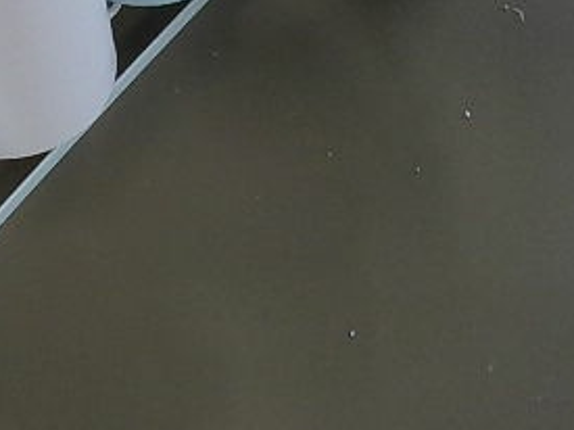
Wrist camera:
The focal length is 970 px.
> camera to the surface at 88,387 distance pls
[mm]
Around 390 mm.
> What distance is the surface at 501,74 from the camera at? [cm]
Around 43.7 cm.
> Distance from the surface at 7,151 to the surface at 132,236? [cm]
Around 10.0 cm.
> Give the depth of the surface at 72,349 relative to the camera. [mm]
Around 392 mm.
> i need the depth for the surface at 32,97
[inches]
Around 11.6 in.
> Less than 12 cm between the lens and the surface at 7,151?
No.
